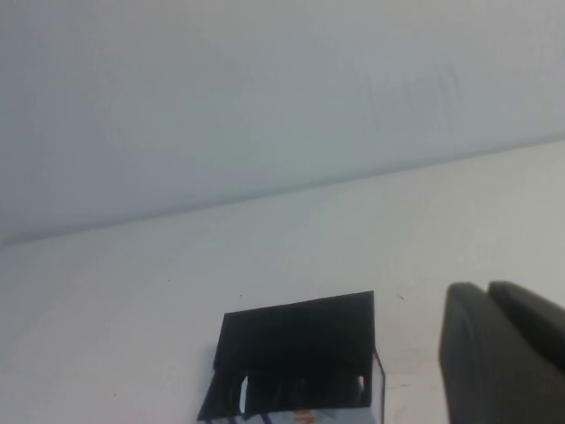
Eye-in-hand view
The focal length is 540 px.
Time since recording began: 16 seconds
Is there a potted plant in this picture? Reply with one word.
No

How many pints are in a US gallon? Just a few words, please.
Eight pints

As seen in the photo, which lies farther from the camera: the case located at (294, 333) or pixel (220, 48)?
Pixel (220, 48).

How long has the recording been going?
16 seconds

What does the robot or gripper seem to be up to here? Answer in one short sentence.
It seems to be near a dark object on a pale surface, perhaps about to handle it, though the exact task isn't clear.

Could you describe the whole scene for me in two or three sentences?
A dark, boxy object with an open-looking front sits on a plain, pale surface near the bottom of the view. Behind it is a bare, bluish-white wall, meeting the surface along a slanted line. A blurry dark shape, probably part of the gripper, pokes in at the lower right.

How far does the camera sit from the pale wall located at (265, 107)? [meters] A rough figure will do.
Roughly 0.78 metres.

